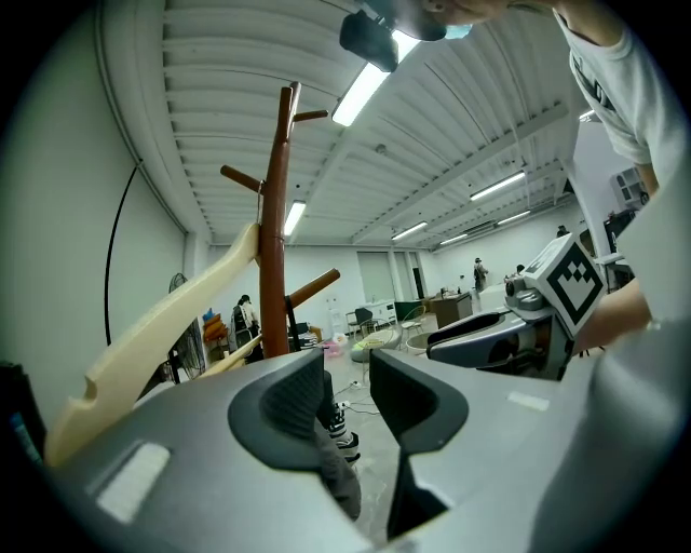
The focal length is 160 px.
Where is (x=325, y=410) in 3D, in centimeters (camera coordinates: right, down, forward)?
(-2.8, 17.8, 17.0)

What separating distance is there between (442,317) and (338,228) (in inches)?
118.63

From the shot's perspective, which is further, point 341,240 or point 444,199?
point 341,240

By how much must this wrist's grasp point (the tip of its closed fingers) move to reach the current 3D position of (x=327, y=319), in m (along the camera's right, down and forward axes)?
(-0.516, 1.152, 3.913)

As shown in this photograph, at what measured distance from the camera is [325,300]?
4.12 meters

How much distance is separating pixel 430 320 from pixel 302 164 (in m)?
4.50

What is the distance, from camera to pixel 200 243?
2.43 m

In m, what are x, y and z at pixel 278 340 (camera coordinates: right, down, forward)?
(-0.082, 0.081, 0.174)

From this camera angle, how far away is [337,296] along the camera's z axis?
14.074 feet

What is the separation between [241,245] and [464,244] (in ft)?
20.91

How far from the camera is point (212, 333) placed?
2.31 meters

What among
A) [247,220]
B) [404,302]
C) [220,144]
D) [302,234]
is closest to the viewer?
[220,144]

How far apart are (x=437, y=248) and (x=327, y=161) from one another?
471.4 cm

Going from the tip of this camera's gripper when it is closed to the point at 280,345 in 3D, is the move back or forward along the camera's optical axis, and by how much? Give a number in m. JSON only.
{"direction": "forward", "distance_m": 0.065}

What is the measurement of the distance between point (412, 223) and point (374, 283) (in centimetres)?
210.5

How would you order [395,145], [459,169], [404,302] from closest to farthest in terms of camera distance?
[395,145] → [459,169] → [404,302]

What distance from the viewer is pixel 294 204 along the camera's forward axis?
2.09 m

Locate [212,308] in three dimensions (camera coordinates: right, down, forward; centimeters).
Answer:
(-283.6, 76.8, 279.3)

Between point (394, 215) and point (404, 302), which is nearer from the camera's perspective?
point (394, 215)

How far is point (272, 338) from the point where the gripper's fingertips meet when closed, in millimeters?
117

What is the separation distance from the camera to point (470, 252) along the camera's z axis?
4.75 meters

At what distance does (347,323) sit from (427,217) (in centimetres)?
354.2

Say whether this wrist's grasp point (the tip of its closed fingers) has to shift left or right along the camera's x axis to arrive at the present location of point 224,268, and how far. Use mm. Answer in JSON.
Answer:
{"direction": "left", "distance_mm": 112}

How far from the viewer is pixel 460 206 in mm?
3569

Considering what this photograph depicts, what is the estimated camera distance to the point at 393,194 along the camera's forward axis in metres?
2.87

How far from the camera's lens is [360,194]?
274.2 cm

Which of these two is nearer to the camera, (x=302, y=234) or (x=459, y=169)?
(x=459, y=169)
